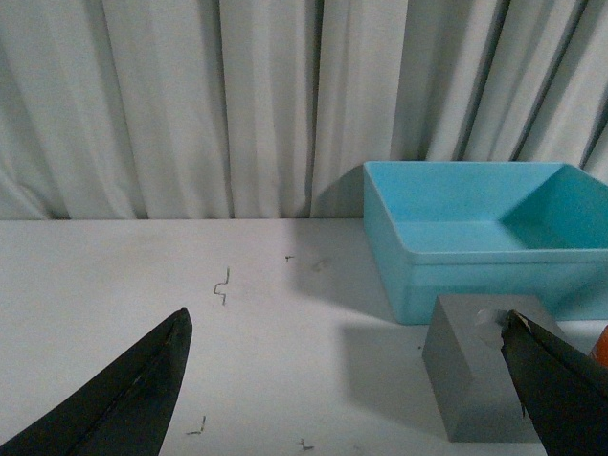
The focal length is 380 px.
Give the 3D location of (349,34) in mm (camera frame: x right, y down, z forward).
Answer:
(55, -232, 460)

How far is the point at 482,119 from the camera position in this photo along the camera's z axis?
1.795 ft

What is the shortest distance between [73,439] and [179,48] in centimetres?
49.9

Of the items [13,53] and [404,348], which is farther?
[13,53]

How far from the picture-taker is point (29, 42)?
0.460 m

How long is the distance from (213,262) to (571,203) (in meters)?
0.528

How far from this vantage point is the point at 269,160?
561mm

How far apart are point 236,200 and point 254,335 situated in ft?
0.835

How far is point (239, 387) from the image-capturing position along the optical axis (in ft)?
1.155

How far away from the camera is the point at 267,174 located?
1.887 feet

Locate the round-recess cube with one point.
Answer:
(477,381)

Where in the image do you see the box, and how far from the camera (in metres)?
[457,267], 0.372 metres

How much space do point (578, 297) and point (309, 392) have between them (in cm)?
30.7

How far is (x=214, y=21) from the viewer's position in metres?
0.466

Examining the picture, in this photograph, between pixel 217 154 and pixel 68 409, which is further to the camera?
pixel 217 154

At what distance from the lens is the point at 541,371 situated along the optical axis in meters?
0.084

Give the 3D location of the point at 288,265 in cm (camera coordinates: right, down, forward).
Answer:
(-2.1, 5.1, 51.4)

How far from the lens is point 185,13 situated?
1.486 ft

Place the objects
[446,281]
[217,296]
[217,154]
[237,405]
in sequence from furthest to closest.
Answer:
[217,154] > [217,296] > [446,281] > [237,405]
